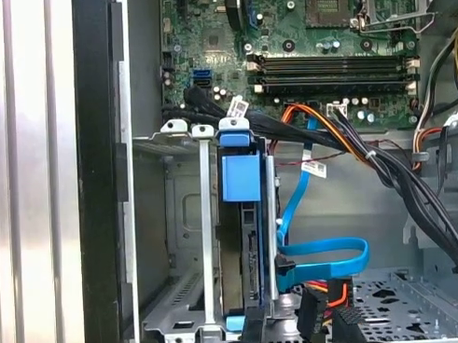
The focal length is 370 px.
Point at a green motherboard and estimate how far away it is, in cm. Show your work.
Location: (296, 48)
Edge pixels: (162, 42), (416, 42)
Size in the image = 416 - 162 = 254 px
Actual size ≈ 24.3 cm
Depth = focal length × actual size / size in the image = 370 × 24.3 / 254 = 35.4 cm
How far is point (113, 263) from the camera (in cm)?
19.4
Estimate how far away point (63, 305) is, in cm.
36.7
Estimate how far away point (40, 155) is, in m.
0.364
